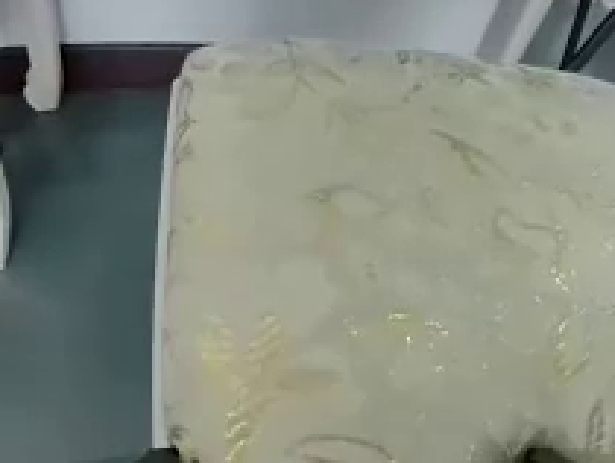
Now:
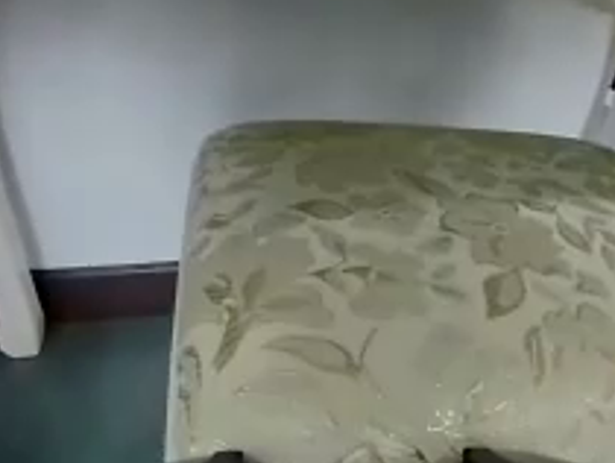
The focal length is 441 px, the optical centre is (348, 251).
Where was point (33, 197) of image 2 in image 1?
out of view
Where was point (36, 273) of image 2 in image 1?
[62, 46]
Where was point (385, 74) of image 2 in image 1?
out of view
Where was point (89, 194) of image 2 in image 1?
out of view
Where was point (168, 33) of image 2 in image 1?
out of view
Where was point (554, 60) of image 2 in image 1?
out of view
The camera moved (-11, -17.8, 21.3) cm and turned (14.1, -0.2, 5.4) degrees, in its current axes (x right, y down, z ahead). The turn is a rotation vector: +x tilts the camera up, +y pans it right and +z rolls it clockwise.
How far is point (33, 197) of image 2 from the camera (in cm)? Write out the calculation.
Match in image 1: out of view, so can't triangulate
Estimated depth ~ 49.7 cm
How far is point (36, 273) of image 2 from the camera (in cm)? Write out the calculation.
Match in image 1: (62, 46)
Lens distortion: too large to triangulate
Estimated depth ~ 56.0 cm
